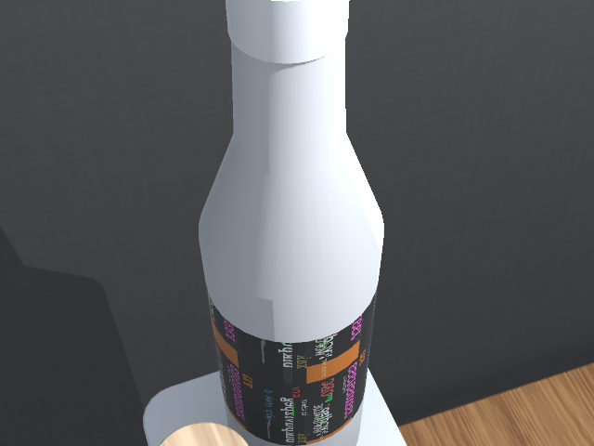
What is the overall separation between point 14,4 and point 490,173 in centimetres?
26.6

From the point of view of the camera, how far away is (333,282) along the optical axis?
23.2 centimetres

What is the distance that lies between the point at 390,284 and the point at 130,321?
161 millimetres

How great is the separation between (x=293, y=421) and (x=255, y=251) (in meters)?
0.093

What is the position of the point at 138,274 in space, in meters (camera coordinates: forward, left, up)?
(0.397, 0.081, -0.026)

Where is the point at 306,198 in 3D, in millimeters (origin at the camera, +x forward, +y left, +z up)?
(216, -3, 7)

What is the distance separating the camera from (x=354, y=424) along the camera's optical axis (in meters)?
0.322

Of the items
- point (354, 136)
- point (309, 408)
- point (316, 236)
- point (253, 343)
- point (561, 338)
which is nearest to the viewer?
point (316, 236)

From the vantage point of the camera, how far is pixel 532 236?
496 mm

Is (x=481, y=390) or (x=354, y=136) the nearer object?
(x=354, y=136)

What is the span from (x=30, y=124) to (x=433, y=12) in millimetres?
175

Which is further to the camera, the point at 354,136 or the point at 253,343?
the point at 354,136

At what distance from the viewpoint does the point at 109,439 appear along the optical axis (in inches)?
19.98

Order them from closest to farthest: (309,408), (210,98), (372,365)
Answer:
1. (309,408)
2. (210,98)
3. (372,365)

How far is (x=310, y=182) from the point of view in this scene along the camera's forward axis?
0.214m

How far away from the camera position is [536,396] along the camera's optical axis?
2.033 feet

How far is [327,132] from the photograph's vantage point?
206mm

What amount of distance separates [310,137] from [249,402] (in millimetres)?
126

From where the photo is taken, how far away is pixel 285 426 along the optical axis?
29.4cm

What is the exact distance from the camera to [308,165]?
0.690 ft

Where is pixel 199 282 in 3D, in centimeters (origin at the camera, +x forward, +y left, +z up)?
(41.7, 5.3, -3.2)
